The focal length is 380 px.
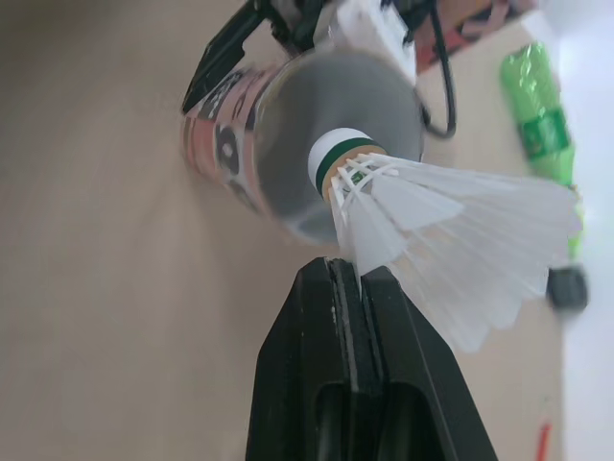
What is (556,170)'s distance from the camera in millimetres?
562

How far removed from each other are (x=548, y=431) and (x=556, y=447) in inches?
1.27

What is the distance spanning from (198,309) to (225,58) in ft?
0.453

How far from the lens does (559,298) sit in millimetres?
538

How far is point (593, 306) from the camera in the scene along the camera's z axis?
0.549 m

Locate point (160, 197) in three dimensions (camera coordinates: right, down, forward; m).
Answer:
(-0.084, -0.021, 0.211)

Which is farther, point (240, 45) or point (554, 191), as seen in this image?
point (240, 45)

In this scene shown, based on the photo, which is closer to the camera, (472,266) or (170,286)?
(472,266)

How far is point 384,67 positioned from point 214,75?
100mm

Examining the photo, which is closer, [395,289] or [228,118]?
[395,289]

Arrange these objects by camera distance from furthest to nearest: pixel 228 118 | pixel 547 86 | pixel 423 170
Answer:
pixel 547 86 > pixel 228 118 > pixel 423 170

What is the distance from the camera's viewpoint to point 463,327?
0.382 feet

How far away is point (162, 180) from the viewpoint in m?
0.214

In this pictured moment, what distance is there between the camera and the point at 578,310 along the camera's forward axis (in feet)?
1.830

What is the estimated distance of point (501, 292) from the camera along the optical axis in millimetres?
110

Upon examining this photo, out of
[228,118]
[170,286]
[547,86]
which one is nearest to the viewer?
[228,118]

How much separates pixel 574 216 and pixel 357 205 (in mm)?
70

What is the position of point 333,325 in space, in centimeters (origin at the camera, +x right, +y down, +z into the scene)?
(0.4, 1.5, 6.4)

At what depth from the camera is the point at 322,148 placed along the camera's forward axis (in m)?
0.125

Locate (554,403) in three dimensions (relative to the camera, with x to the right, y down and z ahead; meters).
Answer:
(0.342, 0.235, 0.515)

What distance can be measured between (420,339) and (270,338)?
2.6 cm

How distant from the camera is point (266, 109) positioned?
0.126 meters

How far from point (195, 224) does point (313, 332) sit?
0.174 meters
